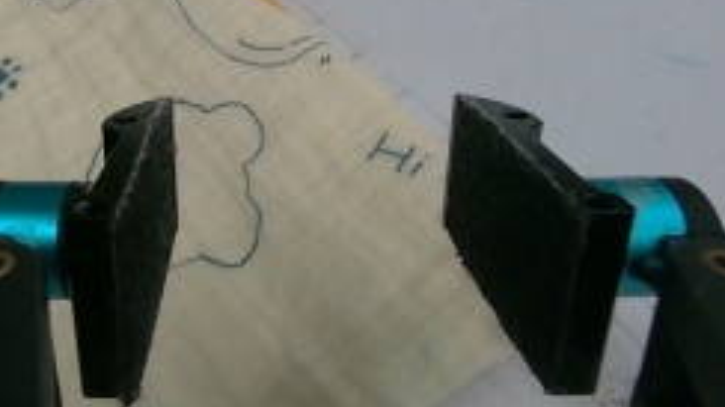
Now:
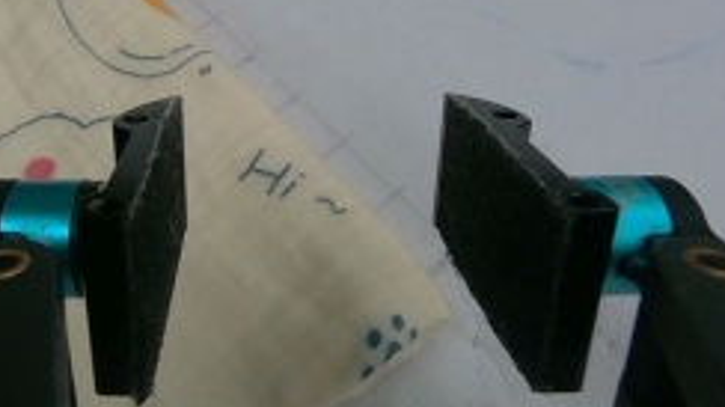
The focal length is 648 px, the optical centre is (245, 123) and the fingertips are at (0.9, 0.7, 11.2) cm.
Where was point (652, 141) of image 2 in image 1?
out of view
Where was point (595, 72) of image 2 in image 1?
[701, 70]
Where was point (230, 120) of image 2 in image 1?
[352, 104]
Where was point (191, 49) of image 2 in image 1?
[310, 40]
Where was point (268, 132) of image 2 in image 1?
[390, 116]
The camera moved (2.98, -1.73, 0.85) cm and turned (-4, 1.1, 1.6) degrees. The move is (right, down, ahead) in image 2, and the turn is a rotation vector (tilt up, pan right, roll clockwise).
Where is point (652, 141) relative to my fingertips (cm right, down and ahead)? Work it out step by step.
Match in image 1: out of view, so can't triangulate
Depth by eye ≈ 15.6 cm
Right of the camera = (x - centre x) · depth / focal length = (652 - 245) · 15.6 / 648 = 9.8 cm
Down from the camera = (y - centre y) · depth / focal length = (141 - 123) · 15.6 / 648 = 0.4 cm
From the fingertips = (right, down, depth) - fingertips = (9.8, 0.4, 15.6) - (0.9, 0.7, 11.2) = (8.9, -0.3, 4.4) cm
Between the fingers? no
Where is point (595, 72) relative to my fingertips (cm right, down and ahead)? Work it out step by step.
Match in image 1: (701, 70)
Lens distortion: small
Without the rotation = (701, 70) rotated by (4, -1.1, -1.6) degrees = (684, 13)
Parallax in x = 684 - 595 = 89 px
Pixels from centre = 684 - 245 = 439 px
Depth = (focal length · move right - pixels from centre · move ahead) / parallax = (648 · 2.98 - 439 · 0.85) / 89 = (1931.04 - 373.15) / 89 = 1557.89 / 89 = 17.5 cm
Right of the camera = (x - centre x) · depth / focal length = (595 - 245) · 17.5 / 648 = 9.5 cm
Down from the camera = (y - centre y) · depth / focal length = (72 - 123) · 17.5 / 648 = -1.4 cm
From the fingertips = (right, down, depth) - fingertips = (9.5, -1.4, 17.5) - (0.9, 0.7, 11.2) = (8.6, -2.1, 6.3) cm
Between the fingers? no
